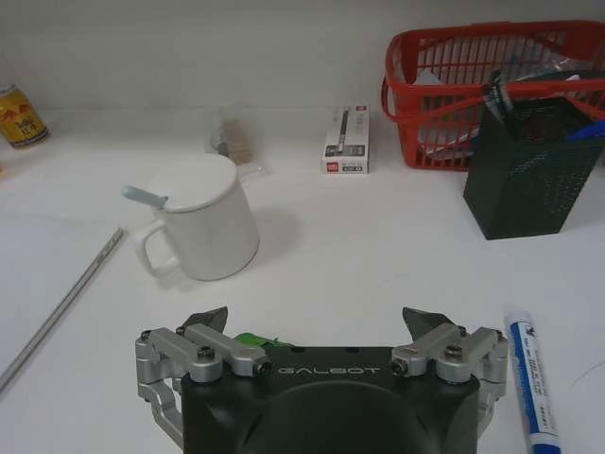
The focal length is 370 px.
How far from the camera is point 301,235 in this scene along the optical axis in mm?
404

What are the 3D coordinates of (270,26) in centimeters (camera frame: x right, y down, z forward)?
(-4.0, -29.7, 53.5)

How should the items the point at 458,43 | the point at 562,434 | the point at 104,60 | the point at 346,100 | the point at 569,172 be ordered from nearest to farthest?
the point at 562,434, the point at 569,172, the point at 458,43, the point at 346,100, the point at 104,60

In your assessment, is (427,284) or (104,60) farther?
(104,60)

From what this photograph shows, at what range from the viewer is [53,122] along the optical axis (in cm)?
69.8

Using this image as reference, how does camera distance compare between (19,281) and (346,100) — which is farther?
(346,100)

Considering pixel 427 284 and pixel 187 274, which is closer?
pixel 427 284

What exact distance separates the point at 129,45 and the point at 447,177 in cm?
54.7

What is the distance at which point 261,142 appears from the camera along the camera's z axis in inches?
21.75

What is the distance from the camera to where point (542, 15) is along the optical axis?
45.4 cm

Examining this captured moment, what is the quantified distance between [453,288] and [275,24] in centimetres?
43.9

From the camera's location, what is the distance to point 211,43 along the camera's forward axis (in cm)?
57.3

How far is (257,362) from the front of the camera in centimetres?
11.6

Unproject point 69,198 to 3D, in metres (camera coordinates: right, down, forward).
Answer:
(-0.319, -0.043, 0.511)

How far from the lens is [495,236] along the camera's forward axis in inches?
14.34

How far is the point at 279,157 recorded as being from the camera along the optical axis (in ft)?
1.696

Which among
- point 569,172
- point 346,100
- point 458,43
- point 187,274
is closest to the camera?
point 569,172

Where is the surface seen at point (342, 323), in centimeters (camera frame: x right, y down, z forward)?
(3.9, 8.2, 32.1)

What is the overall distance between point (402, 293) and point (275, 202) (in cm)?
18.9

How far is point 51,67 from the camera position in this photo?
0.678m

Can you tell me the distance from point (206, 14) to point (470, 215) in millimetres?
466

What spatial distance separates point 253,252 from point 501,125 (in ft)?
0.847

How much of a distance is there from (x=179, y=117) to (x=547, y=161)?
555 mm
